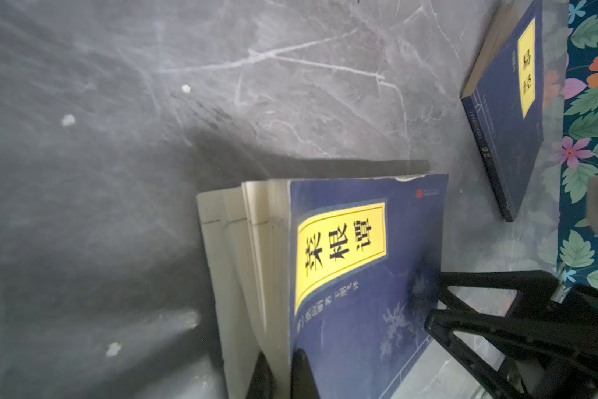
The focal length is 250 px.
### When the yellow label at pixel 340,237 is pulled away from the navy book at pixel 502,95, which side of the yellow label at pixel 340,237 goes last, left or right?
right

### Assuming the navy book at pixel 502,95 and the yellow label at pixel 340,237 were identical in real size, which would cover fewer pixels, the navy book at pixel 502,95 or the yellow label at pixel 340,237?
the navy book

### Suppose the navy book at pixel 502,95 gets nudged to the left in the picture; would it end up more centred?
yes

